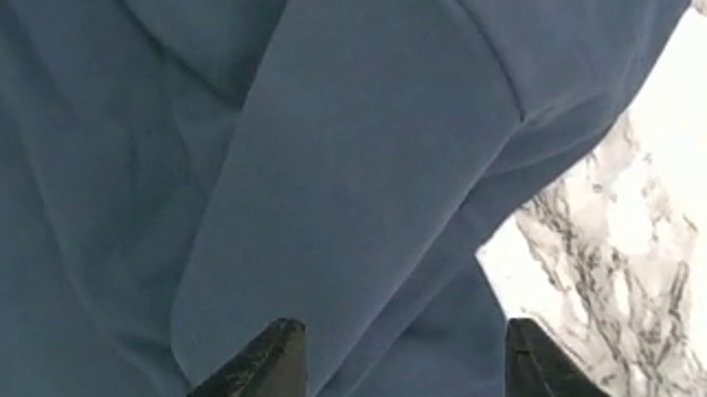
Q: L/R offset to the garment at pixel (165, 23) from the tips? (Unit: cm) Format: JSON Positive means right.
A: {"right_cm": -7.0}
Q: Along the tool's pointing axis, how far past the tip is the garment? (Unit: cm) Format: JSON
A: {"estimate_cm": 11.9}
